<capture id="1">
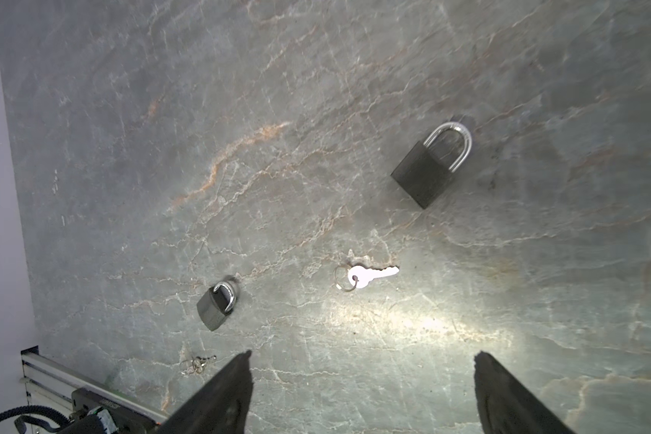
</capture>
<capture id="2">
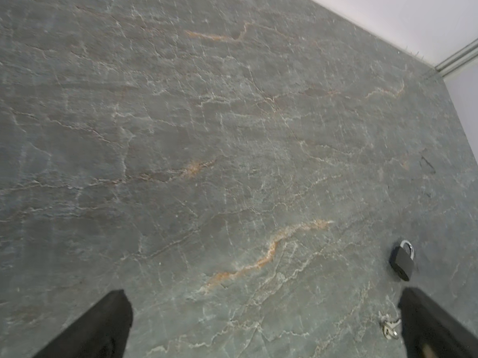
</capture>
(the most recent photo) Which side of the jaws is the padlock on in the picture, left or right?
right
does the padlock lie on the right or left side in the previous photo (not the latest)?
right
